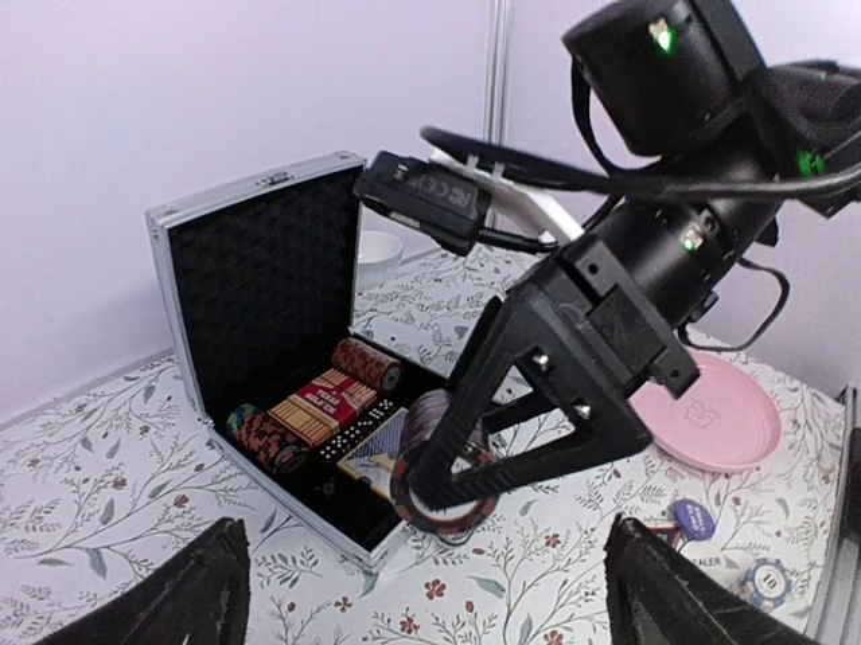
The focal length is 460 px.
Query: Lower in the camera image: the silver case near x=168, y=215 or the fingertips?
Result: The fingertips.
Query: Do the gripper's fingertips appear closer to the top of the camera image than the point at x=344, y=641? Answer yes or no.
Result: Yes.
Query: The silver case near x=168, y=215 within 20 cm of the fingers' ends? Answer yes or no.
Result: No.
